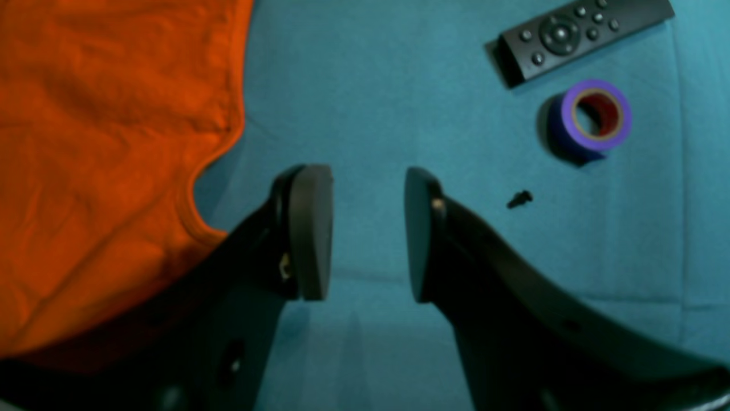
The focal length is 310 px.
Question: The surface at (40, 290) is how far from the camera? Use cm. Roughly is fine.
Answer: Seen from the camera, the surface at (40, 290) lies at a depth of 18 centimeters.

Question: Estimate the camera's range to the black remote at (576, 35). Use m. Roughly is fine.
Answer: The camera is separated from the black remote at (576, 35) by 0.22 meters.

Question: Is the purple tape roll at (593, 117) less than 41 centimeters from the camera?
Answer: Yes

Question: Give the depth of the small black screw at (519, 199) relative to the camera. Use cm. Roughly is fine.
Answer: The estimated depth of the small black screw at (519, 199) from the camera is 22 centimeters.

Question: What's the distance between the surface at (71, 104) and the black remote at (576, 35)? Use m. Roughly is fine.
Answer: The Euclidean distance from the surface at (71, 104) to the black remote at (576, 35) measures 0.34 meters.

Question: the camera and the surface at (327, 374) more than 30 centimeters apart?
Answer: No

